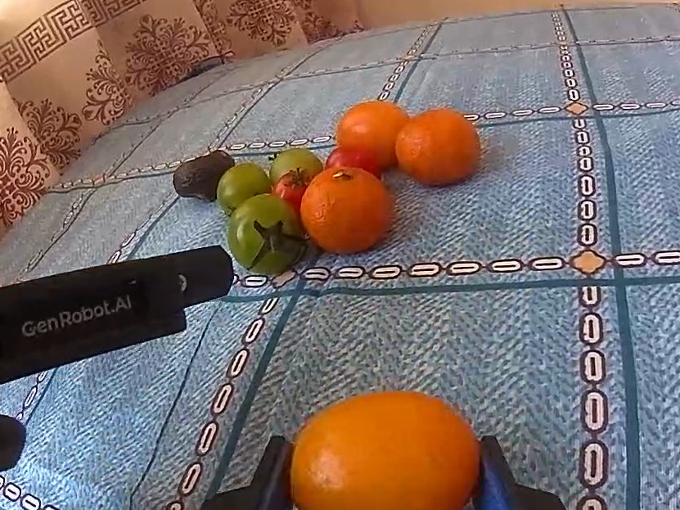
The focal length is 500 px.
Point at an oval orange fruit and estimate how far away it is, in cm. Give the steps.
Pixel: (382, 469)
Edge pixels: (290, 468), (479, 468)
Apparent span = 479 − 290 = 189 px
True span ≈ 4.1 cm
Depth = focal length × true span ÷ apparent span = 500 × 4.1 ÷ 189 = 10.8 cm
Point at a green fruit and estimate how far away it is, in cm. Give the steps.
Pixel: (263, 236)
Edge pixels: (247, 200), (282, 271)
Apparent span = √((282 − 247)² + (271 − 200)²) = 79 px
True span ≈ 3.5 cm
Depth = focal length × true span ÷ apparent span = 500 × 3.5 ÷ 79 = 22.2 cm
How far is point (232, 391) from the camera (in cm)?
17.8
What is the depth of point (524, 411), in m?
0.141
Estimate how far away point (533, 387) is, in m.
0.145
